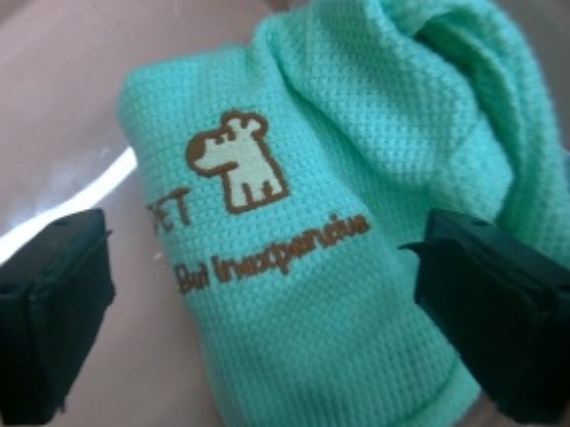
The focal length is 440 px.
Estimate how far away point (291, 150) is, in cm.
10.7
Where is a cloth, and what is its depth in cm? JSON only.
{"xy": [329, 250], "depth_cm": 10.7}
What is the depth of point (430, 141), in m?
0.10
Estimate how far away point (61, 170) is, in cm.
15.2
